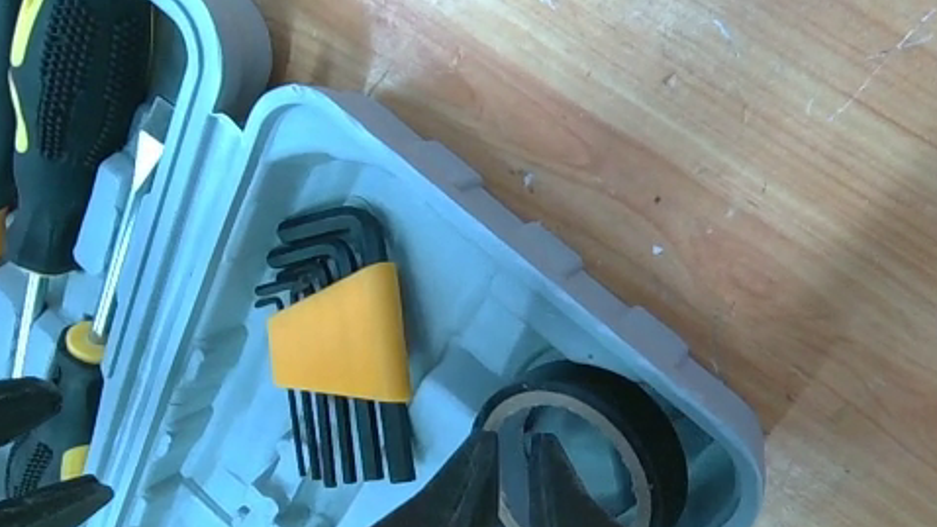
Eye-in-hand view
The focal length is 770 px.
Prompt: Looking at the image, how far left or right of the fingertips is the tool case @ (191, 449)?
(A) 95mm left
(B) 95mm right
Response: (A)

Prompt: Looking at the image, how far left or right of the fingertips is the black tape roll in mm? A rough figure will do.
Response: 15mm right

Prompt: Looking at the image, how far left or right of the fingertips is the thin screwdriver @ (83, 32)?
(A) 87mm right
(B) 87mm left
Response: (B)

Prompt: Along the tool's pointing axis, how far past the tip is the tool case?
(A) 19mm
(B) 37mm
Response: (B)

Prompt: How far must you still advance to be level with the thin screwdriver @ (83, 32)?
(A) 119mm
(B) 38mm
(C) 67mm
Response: (C)

